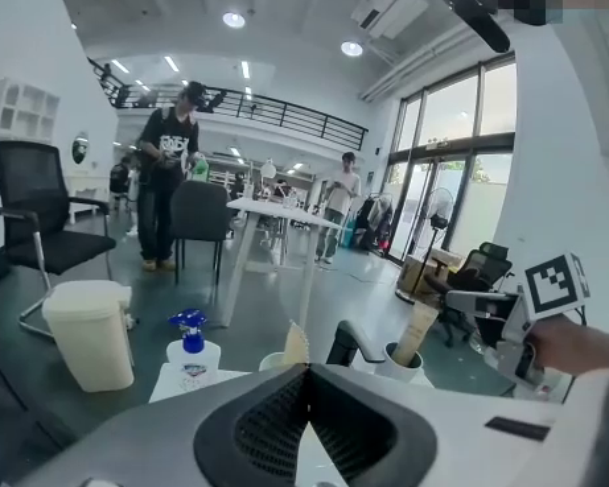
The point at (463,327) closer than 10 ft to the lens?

yes

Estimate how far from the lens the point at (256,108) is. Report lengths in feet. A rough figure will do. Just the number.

17

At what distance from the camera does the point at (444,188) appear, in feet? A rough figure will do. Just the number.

10

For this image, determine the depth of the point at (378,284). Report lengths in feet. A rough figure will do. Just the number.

9

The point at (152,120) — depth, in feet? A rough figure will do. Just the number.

4

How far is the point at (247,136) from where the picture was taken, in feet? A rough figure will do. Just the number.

17

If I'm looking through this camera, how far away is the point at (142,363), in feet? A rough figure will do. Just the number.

2

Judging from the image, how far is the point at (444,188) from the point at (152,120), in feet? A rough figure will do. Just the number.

14

